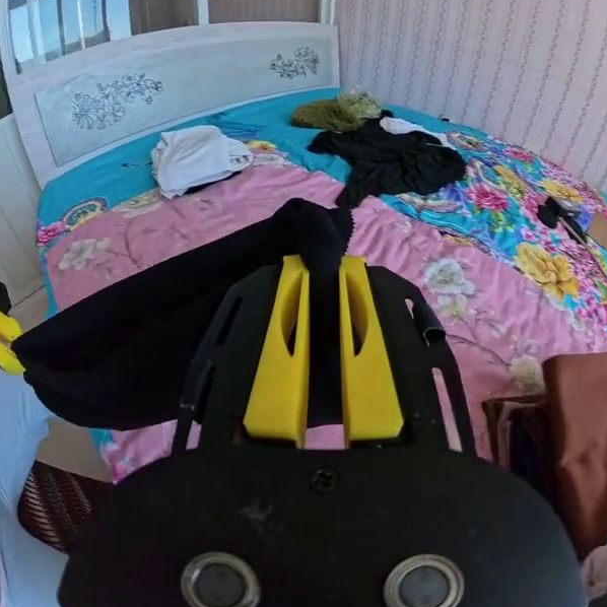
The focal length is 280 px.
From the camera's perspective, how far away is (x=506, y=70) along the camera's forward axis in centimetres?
89.6

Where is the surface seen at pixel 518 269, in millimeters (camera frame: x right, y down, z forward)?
(545, -67, 593)

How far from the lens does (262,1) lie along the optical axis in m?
1.03

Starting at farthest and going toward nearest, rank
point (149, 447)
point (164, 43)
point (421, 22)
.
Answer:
1. point (421, 22)
2. point (164, 43)
3. point (149, 447)

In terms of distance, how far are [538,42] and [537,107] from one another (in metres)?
0.36

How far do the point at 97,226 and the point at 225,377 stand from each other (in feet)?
2.86

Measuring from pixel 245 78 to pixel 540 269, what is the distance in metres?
1.59

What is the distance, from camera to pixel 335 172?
858 mm

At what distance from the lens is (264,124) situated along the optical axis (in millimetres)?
1147

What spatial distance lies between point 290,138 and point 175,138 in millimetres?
472

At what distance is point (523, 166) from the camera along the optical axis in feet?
3.12

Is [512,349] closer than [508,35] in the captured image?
Yes

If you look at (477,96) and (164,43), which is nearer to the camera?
(164,43)

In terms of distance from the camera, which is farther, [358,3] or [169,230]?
[358,3]

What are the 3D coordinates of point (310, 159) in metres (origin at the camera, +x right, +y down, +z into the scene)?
(0.017, -0.502, 0.917)

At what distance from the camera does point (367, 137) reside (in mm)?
955

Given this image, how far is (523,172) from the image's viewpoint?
922mm

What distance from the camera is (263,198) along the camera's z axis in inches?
29.80

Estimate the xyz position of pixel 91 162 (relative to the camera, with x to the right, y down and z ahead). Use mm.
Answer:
(-921, -547, 927)

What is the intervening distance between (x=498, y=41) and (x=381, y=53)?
0.75 meters

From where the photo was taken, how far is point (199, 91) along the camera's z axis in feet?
3.57

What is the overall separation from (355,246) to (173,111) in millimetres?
1149

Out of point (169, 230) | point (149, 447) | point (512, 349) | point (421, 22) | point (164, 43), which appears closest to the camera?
point (149, 447)
